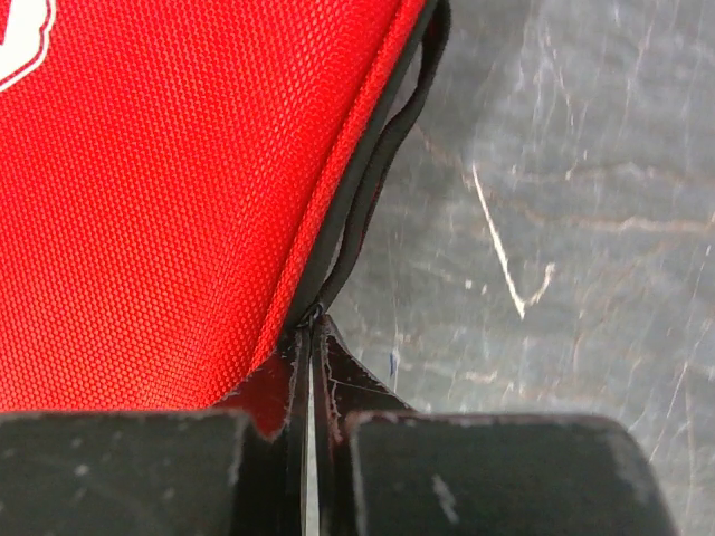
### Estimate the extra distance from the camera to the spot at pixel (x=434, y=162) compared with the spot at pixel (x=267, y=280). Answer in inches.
3.4 inches.

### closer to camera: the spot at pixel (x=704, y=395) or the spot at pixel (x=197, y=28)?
The spot at pixel (x=197, y=28).

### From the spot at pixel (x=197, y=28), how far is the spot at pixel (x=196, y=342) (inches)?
3.1 inches.

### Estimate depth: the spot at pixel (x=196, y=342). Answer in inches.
4.6 inches.

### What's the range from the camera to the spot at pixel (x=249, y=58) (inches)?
4.6 inches.

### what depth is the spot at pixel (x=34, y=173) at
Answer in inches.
4.7 inches.

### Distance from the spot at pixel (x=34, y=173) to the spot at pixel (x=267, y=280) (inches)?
2.7 inches.

